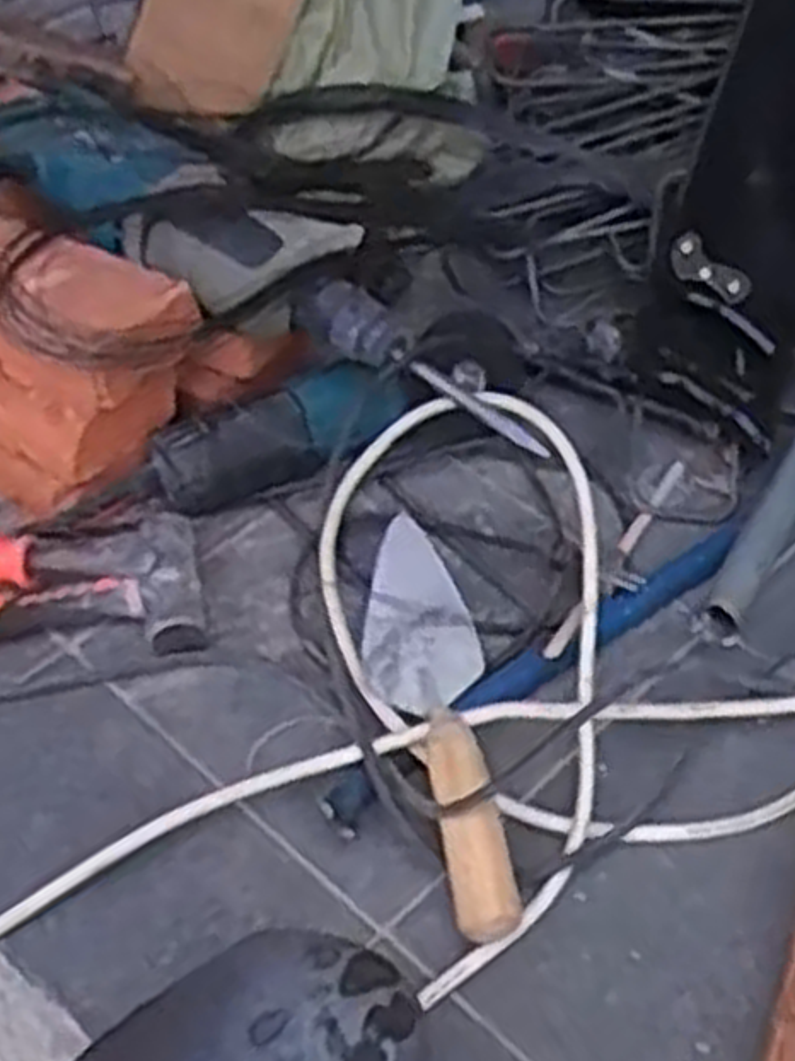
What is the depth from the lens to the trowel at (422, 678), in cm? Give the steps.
Edges: (403, 514), (470, 943)
Real size across the view: about 26.0 cm
Apparent size = sqrt((470 - 403)^2 + (943 - 514)^2) = 434 px
Focal length: about 1340 px
Depth = focal length * real size / apparent size = 1340 * 26.0 / 434 = 80.3 cm
